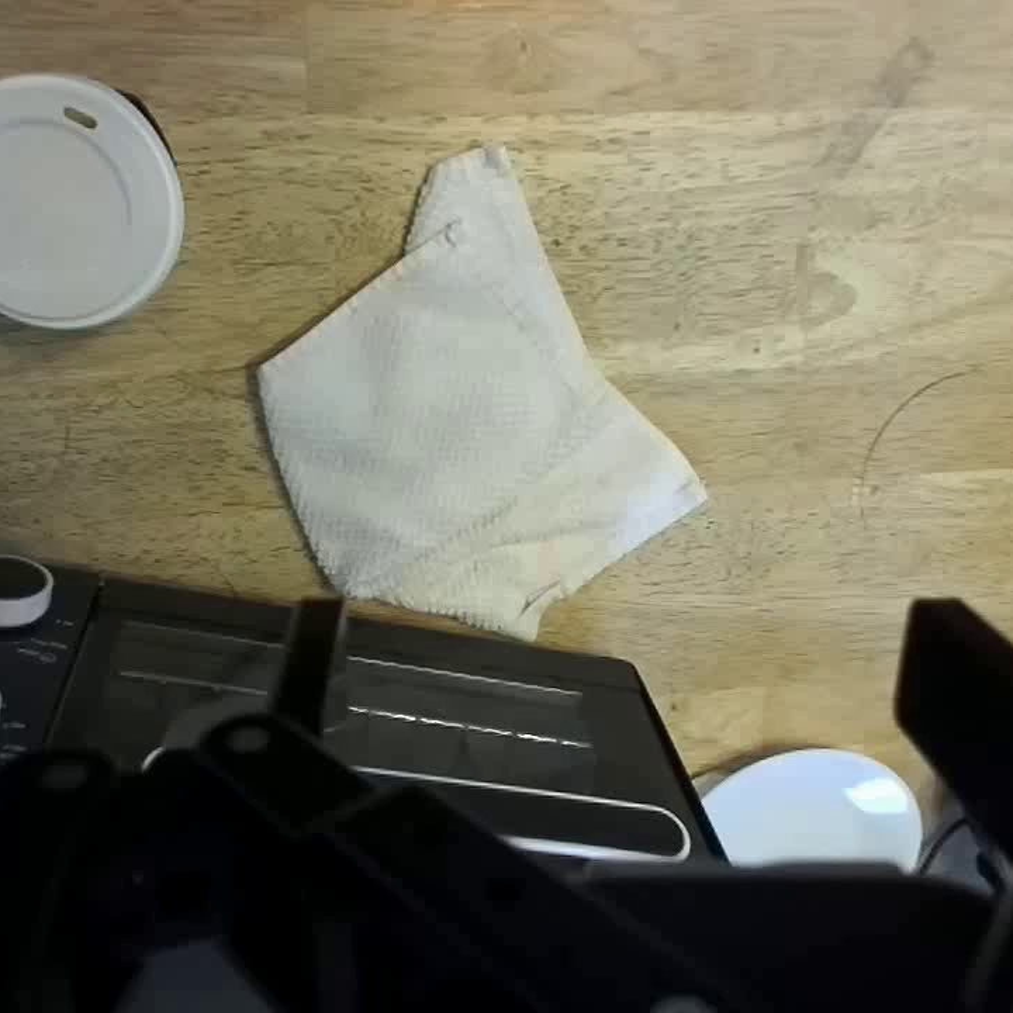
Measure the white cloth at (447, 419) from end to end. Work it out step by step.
Actual span ≈ 20.1 cm
Endpoints: (368, 284), (555, 600)
Apparent span = √((555 - 368)² + (600 - 284)²) = 367 px
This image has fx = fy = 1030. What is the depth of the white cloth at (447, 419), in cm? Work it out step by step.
Distance from the camera = focal length · actual span / apparent span = 1030 · 20.1 / 367 = 56.4 cm
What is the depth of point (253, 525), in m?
0.546
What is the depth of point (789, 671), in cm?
61.8
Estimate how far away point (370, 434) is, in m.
0.517
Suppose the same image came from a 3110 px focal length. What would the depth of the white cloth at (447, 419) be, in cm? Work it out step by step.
Distance from the camera = focal length · actual span / apparent span = 3110 · 20.1 / 367 = 170.3 cm
